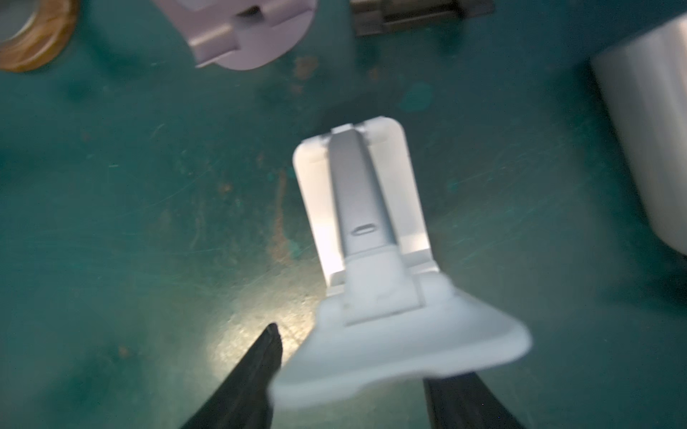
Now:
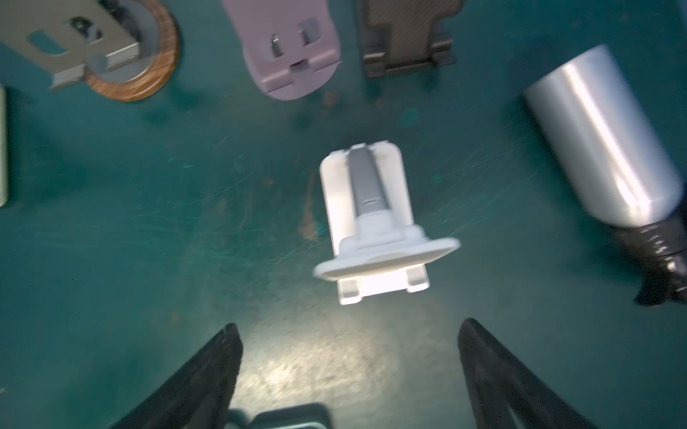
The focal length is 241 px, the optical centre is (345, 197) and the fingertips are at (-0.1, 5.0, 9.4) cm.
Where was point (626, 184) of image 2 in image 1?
out of view
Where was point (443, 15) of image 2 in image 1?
out of view
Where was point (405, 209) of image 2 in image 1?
[420, 229]
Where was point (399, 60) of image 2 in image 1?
[406, 7]
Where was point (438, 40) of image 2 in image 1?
out of view
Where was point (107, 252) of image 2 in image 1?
[26, 276]
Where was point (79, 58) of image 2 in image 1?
out of view
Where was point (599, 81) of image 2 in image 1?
out of view
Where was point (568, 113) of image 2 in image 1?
[665, 98]
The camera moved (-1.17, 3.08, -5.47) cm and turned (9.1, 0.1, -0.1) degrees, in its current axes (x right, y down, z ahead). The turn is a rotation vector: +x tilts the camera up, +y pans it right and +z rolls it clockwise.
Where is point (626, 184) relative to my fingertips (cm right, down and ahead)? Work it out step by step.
Match in image 1: out of view, so can't triangulate
Estimated depth ≈ 16.1 cm
Right of the camera ≈ 18.9 cm
Down from the camera ≈ -0.7 cm
Offset = (right, down, depth) - fingertips = (18.9, -0.7, 16.1) - (-0.1, 5.0, 9.4) = (19.0, -5.7, 6.7) cm
Between the fingers? no
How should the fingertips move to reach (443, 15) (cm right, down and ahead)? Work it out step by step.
Match in image 1: out of view, so can't triangulate
Estimated depth ≈ 16.5 cm
Right of the camera ≈ 6.7 cm
Down from the camera ≈ -11.6 cm
Offset = (right, down, depth) - fingertips = (6.7, -11.6, 16.5) - (-0.1, 5.0, 9.4) = (6.8, -16.6, 7.1) cm
Between the fingers? no
